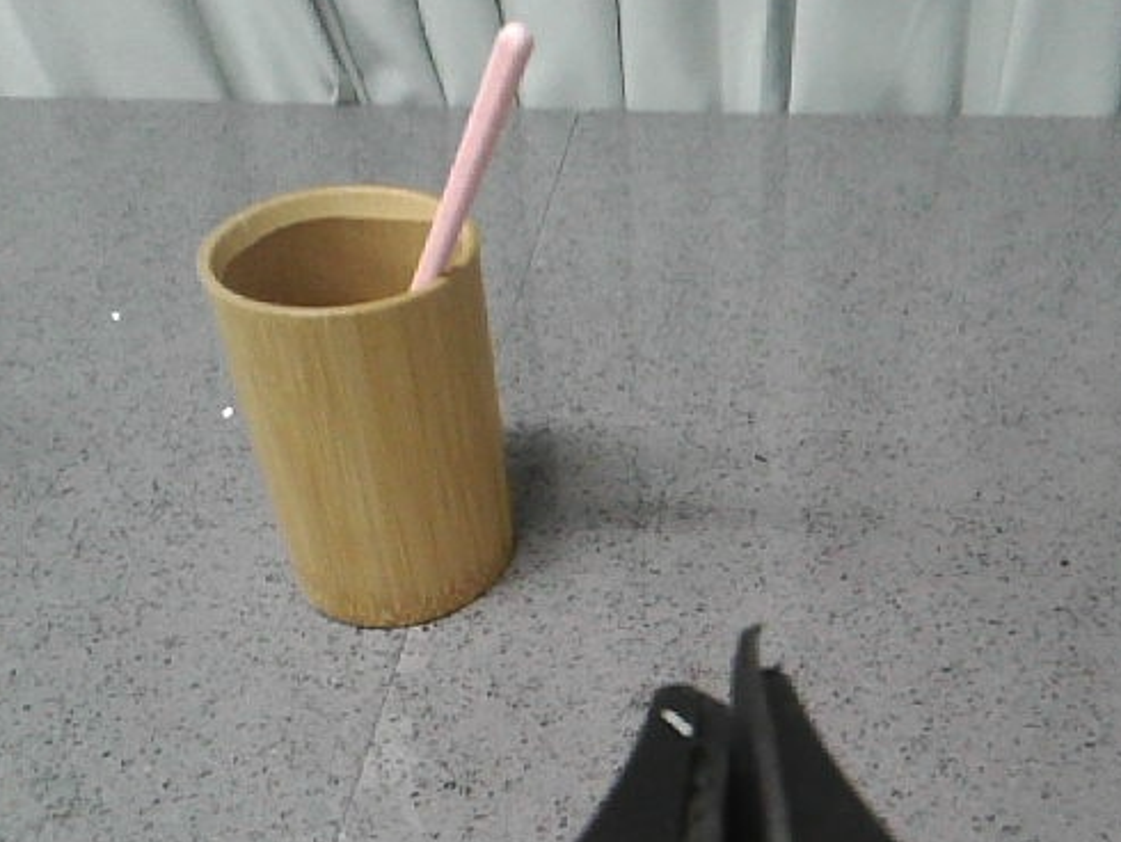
**Which is the closer of the two, the cup or the pink chopstick?**
pink chopstick

**What's your best estimate of how long the cup is, in metres? Digits only.**
0.149

**narrower than 0.04 m, the cup? Reply YES or NO.**
NO

**How far is the cup seen at x=362, y=376 from the pink chopstick seen at x=515, y=44, in metres? Digits only.**
0.108

